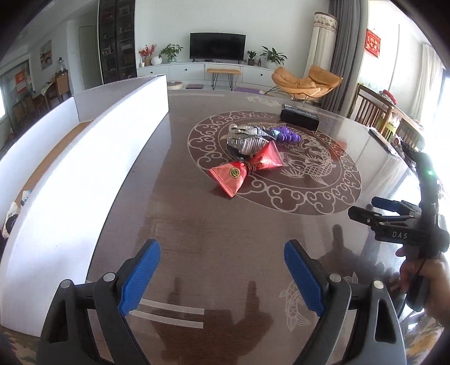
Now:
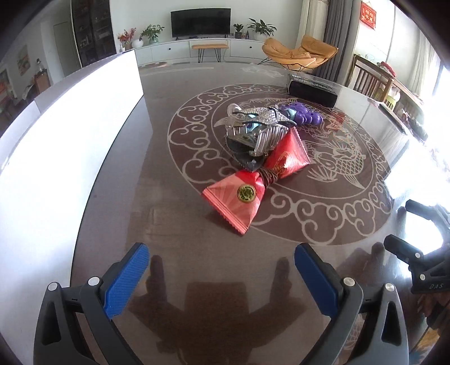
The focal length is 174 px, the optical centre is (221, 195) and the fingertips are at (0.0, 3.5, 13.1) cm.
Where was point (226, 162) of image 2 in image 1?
[225, 160]
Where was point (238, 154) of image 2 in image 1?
[233, 153]
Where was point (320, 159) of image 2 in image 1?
[292, 164]
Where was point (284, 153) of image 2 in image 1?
[261, 154]
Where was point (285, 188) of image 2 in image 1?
[262, 177]
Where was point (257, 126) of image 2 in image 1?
[246, 138]
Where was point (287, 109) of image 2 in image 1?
[273, 130]
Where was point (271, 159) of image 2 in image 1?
[253, 158]
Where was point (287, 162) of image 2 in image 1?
[262, 160]
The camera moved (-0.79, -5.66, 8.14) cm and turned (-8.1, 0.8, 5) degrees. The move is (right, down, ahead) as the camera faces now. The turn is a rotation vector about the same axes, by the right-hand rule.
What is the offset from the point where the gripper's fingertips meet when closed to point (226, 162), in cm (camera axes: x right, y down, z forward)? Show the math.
Match in image 1: (225, 160)
Lens distortion: small
With the camera's turn undone = (225, 160) rotated by (8.1, -0.8, -5) degrees = (218, 133)
Shift in y = 133 - 162 = -29 px
Pixels from centre = 133 - 195 = -62 px
Depth = (focal length × move down - pixels from centre × move ahead) / shift = (174 × (-5.66) - (-62) × 8.14) / (-29) = (-984.84 - (-504.68)) / (-29) = -480.16 / (-29) = 16.6 cm
Right of the camera = (x - centre x) × depth / focal length = (226 - 221) × 16.6 / 174 = 0.5 cm
Down from the camera = (y - centre y) × depth / focal length = (162 - 195) × 16.6 / 174 = -3.1 cm
Offset = (right, down, depth) - fingertips = (0.5, -3.1, 16.6) - (0.0, 3.5, 13.1) = (0.5, -6.6, 3.5) cm
If I closed now, would that point be between the fingertips? no
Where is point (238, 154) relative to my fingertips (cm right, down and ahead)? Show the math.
Match in image 1: (233, 153)
Lens distortion: small
With the camera's turn undone = (233, 153) rotated by (8.1, -0.8, -5) degrees = (226, 125)
Shift in y = 125 - 154 = -29 px
Pixels from centre = 125 - 195 = -70 px
Depth = (focal length × move down - pixels from centre × move ahead) / shift = (174 × (-5.66) - (-70) × 8.14) / (-29) = (-984.84 - (-569.8)) / (-29) = -415.04 / (-29) = 14.3 cm
Right of the camera = (x - centre x) × depth / focal length = (238 - 221) × 14.3 / 174 = 1.4 cm
Down from the camera = (y - centre y) × depth / focal length = (154 - 195) × 14.3 / 174 = -3.4 cm
Offset = (right, down, depth) - fingertips = (1.4, -3.4, 14.3) - (0.0, 3.5, 13.1) = (1.4, -6.9, 1.2) cm
If I closed now, would that point be between the fingertips? no
